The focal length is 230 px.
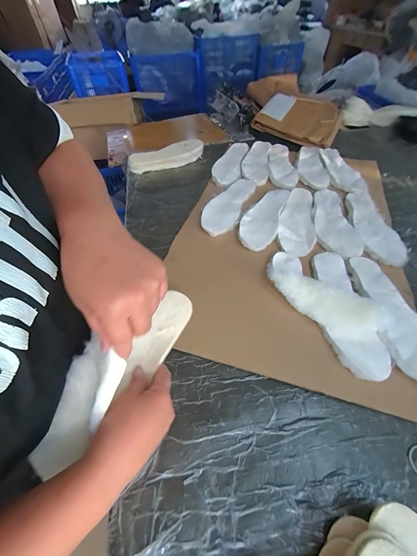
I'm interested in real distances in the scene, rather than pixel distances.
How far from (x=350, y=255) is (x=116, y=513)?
57.2 centimetres

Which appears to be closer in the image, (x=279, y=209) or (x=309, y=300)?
(x=309, y=300)

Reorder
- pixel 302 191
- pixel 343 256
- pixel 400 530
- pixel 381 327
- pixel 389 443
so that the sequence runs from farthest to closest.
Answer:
pixel 302 191 → pixel 343 256 → pixel 381 327 → pixel 389 443 → pixel 400 530

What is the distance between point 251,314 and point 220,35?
2.69 metres

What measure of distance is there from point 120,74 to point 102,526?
9.662 feet

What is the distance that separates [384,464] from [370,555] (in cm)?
11.6

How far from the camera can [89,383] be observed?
0.880 feet

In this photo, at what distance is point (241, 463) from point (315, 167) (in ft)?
2.57

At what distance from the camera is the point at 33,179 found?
218 mm

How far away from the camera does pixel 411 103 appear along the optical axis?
100.7cm

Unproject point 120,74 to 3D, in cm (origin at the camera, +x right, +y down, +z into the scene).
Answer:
(-76.5, -178.2, 202.3)

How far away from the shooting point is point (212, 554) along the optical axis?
0.829ft

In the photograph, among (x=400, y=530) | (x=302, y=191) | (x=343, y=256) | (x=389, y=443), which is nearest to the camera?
(x=400, y=530)

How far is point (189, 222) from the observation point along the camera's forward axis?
23.36 inches

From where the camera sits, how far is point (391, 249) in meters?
0.52

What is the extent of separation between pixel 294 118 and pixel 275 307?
896 millimetres

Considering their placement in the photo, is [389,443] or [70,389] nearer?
[70,389]

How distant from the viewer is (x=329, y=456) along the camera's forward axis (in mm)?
306

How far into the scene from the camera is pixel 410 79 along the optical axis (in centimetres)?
104.1

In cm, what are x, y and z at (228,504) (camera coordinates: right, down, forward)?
(2.4, 27.1, 27.7)

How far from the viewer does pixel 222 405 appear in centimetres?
34.5

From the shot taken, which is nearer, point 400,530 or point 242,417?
point 400,530

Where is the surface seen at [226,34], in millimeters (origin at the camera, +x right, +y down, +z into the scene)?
(155, -2082, 1981)
